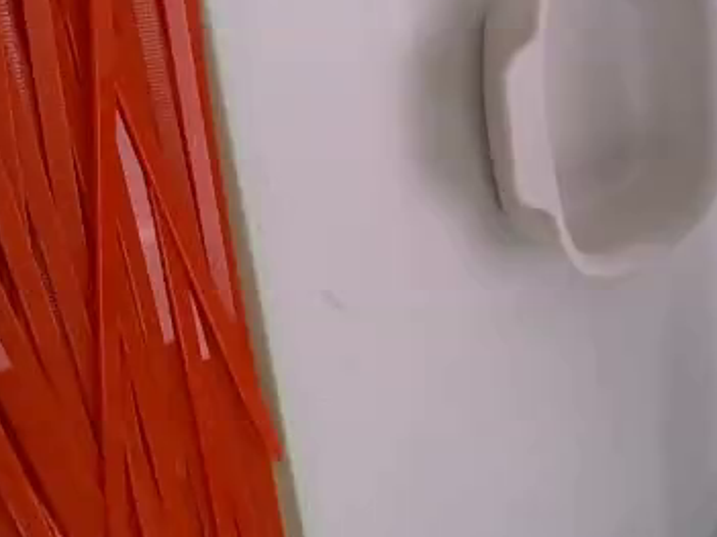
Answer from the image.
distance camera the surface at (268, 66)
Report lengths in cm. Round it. Roughly 25 cm.
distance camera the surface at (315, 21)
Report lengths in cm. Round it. Roughly 26 cm.
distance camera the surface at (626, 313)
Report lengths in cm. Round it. Roughly 45 cm.
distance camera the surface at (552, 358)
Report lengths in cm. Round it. Roughly 39 cm.
